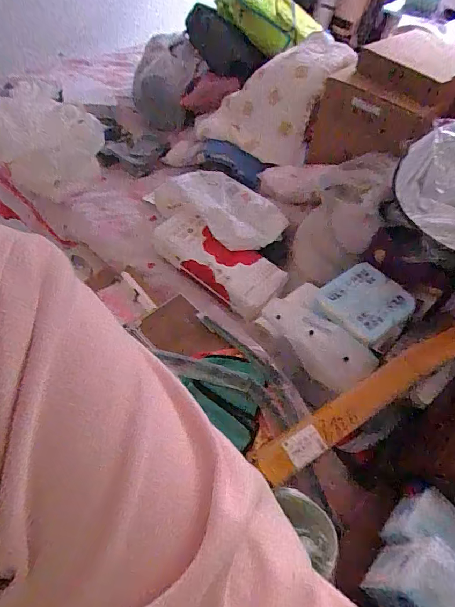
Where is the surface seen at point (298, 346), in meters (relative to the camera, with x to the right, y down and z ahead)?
(0.176, 0.105, 0.943)

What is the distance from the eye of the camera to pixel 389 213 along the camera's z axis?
1.04 metres

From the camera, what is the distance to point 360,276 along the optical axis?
3.401 ft

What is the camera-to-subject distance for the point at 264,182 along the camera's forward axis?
134.5 centimetres

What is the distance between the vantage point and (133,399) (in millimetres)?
182

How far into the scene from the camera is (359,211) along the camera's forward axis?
1.10 m

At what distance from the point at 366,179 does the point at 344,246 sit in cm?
19.4

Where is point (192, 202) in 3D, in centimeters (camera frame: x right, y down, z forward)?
(-11.8, -33.9, 128.5)

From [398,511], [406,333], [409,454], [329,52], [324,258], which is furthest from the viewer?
[329,52]

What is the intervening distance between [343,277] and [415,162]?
0.39m

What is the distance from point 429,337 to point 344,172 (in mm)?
509

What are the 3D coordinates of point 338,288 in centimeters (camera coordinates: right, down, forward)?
(29.8, -4.0, 102.2)

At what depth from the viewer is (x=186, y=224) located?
1250 millimetres

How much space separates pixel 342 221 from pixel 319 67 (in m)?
0.67

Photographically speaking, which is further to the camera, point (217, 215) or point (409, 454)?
point (217, 215)

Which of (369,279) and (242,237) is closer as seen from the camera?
(369,279)

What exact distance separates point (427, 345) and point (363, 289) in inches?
8.26

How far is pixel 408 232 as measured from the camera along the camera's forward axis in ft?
3.29

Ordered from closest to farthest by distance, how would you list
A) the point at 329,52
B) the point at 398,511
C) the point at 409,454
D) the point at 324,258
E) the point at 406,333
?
the point at 398,511 < the point at 409,454 < the point at 406,333 < the point at 324,258 < the point at 329,52

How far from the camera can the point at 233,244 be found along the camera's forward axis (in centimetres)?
125.0

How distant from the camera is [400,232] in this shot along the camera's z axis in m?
1.02

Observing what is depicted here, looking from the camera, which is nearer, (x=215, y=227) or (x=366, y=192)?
(x=366, y=192)

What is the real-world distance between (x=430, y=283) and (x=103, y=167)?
120.2 cm
